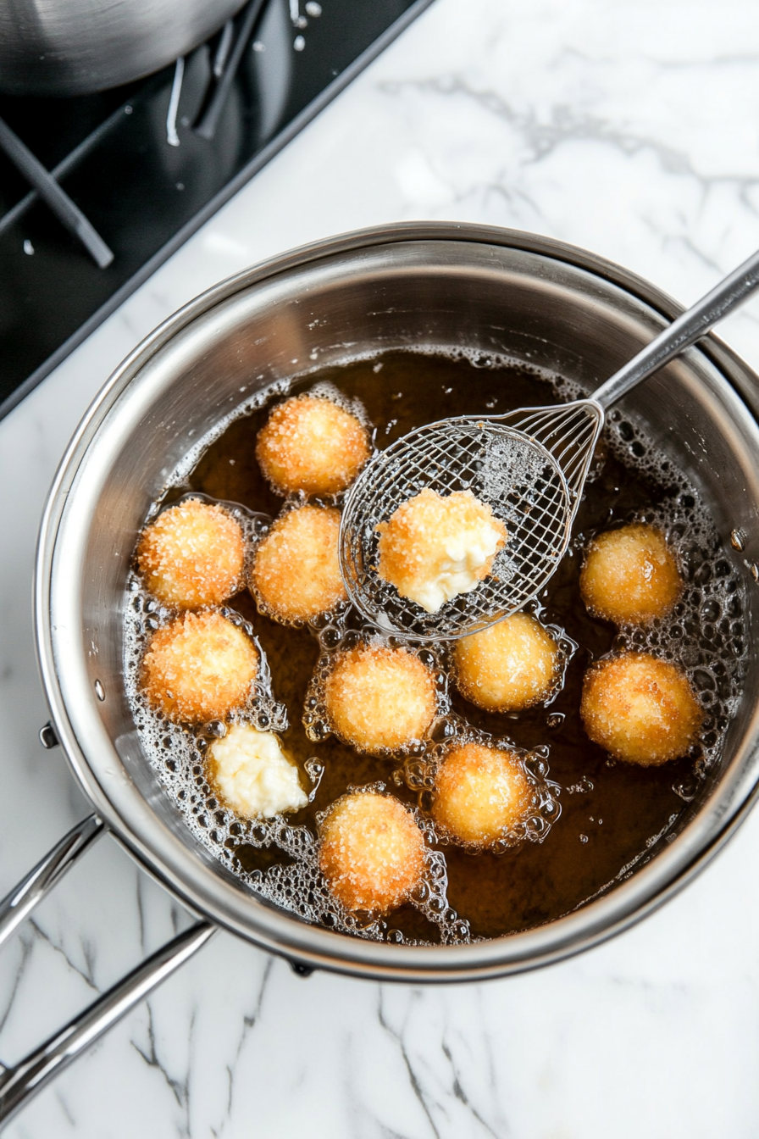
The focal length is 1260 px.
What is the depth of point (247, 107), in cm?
45.7
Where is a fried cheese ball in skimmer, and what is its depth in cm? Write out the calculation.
Location: (438, 547)
Opposite edges: (380, 576), (494, 516)
Apparent span = √((494 - 380)² + (576 - 516)²) = 129 px
Physical span ≈ 4.0 cm
Distance = focal length × physical span / apparent span = 1260 × 4.0 / 129 = 39.1 cm
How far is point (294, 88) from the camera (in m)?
0.459
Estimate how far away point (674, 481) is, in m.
0.442
